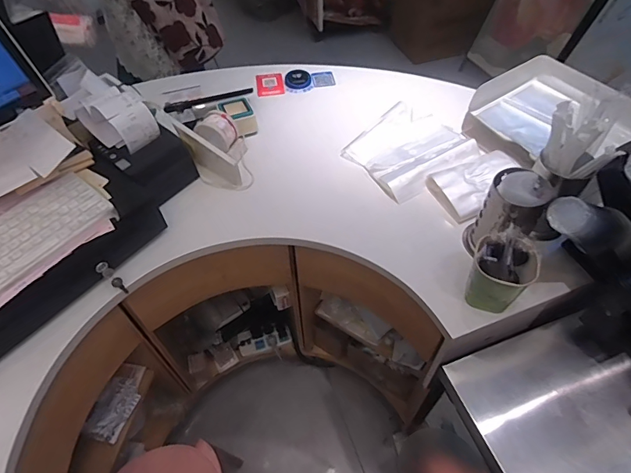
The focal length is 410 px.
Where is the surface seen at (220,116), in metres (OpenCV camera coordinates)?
(-0.228, -0.287, 0.989)

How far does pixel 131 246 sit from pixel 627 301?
0.864 meters

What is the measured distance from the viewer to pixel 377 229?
0.890m

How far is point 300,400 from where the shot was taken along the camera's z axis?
142.9 cm

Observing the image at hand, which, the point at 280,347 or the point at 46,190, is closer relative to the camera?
the point at 46,190

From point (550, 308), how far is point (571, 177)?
9.79 inches

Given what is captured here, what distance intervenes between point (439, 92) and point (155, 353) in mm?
1028

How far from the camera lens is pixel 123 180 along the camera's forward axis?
84.5cm

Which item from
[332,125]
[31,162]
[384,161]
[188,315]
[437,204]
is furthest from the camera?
[188,315]

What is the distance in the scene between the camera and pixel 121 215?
2.569 feet

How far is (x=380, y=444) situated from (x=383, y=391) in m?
0.164

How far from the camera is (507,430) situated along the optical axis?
2.098ft

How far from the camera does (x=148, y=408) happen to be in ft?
3.968

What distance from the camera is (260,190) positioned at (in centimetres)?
98.3

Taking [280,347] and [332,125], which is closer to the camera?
[332,125]

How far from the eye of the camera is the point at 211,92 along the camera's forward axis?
3.989 feet

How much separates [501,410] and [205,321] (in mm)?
957

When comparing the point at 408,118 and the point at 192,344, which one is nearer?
the point at 408,118

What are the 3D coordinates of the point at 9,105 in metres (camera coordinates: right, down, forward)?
(-0.524, -0.224, 0.707)

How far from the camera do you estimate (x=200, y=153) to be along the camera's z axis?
995 millimetres

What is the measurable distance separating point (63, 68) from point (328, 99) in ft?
2.160

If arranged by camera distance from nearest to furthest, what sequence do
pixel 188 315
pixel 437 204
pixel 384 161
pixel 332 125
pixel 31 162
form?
pixel 31 162 → pixel 437 204 → pixel 384 161 → pixel 332 125 → pixel 188 315

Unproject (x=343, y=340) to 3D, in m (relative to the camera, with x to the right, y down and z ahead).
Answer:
(0.084, 0.314, 1.245)
